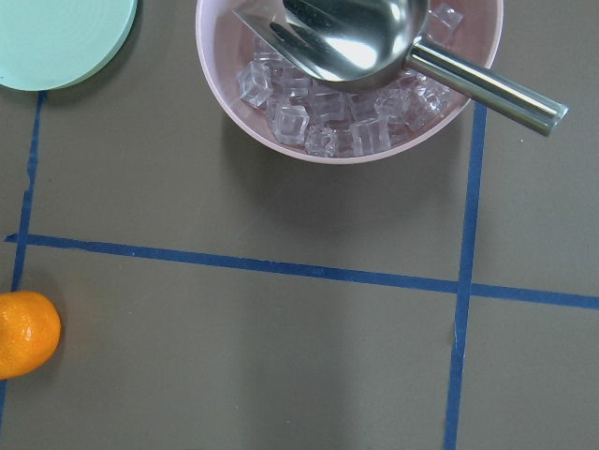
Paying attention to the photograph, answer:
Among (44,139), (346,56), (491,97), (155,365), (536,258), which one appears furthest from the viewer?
(44,139)

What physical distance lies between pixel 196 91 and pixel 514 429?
393mm

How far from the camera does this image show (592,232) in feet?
1.132

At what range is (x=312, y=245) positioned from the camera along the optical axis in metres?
0.372

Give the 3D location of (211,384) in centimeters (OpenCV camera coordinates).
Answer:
(-7.7, 14.1, 37.7)

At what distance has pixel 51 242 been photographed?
0.403m

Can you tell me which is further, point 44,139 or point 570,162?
point 44,139

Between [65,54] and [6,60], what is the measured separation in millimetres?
62

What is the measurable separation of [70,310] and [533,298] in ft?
1.323

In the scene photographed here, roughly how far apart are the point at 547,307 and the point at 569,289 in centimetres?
2.3

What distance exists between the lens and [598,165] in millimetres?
347

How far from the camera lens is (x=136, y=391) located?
0.385 meters

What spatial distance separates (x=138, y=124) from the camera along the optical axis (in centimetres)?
39.8

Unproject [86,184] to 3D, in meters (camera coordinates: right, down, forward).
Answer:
(-0.199, -0.036, 0.402)

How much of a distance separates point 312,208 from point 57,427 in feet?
1.004

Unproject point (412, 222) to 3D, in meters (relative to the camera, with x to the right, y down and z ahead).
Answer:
(0.094, -0.001, 0.363)

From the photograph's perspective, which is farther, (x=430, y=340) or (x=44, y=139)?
(x=44, y=139)

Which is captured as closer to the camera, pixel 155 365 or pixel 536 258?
pixel 536 258

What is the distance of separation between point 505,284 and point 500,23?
197 mm

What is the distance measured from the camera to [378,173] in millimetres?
368

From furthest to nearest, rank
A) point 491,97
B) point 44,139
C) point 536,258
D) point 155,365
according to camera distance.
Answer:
point 44,139 > point 155,365 > point 536,258 > point 491,97

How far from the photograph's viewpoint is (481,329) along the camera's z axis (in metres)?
0.351

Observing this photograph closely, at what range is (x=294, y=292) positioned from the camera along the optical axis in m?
0.372
